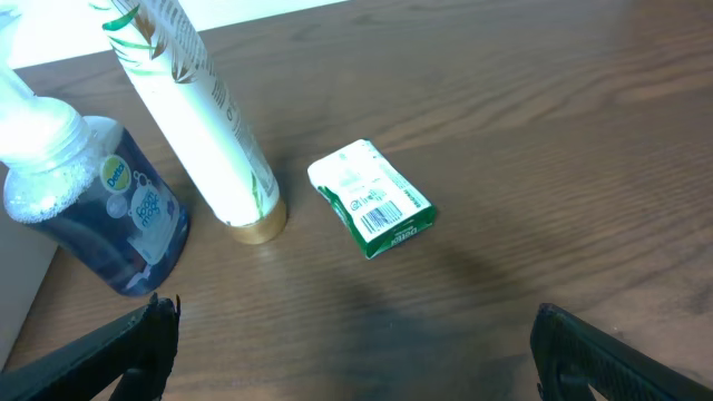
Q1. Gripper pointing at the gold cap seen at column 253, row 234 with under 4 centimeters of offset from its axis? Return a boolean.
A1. False

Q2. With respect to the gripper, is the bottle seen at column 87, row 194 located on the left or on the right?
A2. Left

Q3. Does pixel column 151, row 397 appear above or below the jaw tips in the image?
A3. Below

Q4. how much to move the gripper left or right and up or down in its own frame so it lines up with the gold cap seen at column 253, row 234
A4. Left by 7.2 centimeters; down by 5.9 centimeters

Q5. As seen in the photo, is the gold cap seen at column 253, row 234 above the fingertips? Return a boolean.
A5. True

